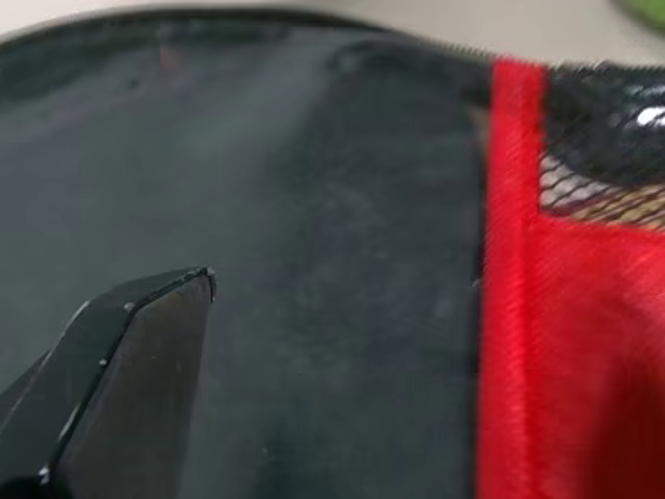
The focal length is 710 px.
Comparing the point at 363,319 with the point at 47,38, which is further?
the point at 47,38

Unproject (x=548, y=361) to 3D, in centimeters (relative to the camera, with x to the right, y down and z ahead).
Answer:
(3.7, 1.9, 12.0)

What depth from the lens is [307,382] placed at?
0.119 meters

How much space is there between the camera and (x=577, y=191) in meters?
0.135

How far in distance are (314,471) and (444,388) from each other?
0.025 metres

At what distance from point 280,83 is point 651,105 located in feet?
0.279

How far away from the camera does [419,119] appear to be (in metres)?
0.153

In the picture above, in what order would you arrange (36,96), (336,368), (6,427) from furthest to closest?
(36,96)
(336,368)
(6,427)

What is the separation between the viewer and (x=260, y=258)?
0.139 m

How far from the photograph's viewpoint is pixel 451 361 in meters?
0.120

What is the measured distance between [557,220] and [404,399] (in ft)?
0.153

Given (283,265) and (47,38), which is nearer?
(283,265)

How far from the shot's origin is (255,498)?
0.353 ft

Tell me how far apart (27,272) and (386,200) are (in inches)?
2.95

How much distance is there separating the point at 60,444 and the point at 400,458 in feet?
0.194

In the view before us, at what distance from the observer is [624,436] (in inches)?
4.27

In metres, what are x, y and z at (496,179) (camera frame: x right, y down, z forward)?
(0.034, -0.014, 0.143)

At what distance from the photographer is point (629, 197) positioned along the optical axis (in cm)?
13.1

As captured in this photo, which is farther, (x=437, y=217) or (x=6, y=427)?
(x=437, y=217)

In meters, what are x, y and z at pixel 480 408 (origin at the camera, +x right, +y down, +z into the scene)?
(0.025, 0.027, 0.120)

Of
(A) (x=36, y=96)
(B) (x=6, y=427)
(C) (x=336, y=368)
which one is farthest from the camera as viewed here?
(A) (x=36, y=96)

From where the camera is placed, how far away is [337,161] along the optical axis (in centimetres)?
15.1

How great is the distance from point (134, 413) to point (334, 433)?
1.79 inches
